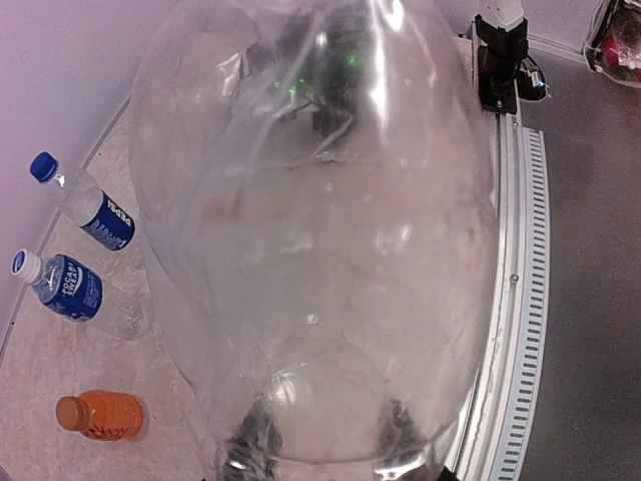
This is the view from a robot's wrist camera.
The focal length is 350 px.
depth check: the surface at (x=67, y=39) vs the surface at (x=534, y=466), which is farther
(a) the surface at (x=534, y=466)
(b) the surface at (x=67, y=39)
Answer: b
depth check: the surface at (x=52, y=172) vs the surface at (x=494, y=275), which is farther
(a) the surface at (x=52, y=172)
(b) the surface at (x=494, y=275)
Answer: b
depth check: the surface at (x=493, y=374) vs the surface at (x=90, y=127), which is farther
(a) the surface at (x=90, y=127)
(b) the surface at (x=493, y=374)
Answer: a
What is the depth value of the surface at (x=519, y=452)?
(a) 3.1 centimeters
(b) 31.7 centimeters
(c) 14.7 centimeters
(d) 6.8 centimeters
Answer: b
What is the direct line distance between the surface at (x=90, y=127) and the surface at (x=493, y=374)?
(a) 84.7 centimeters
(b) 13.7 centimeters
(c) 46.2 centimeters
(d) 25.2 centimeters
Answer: a
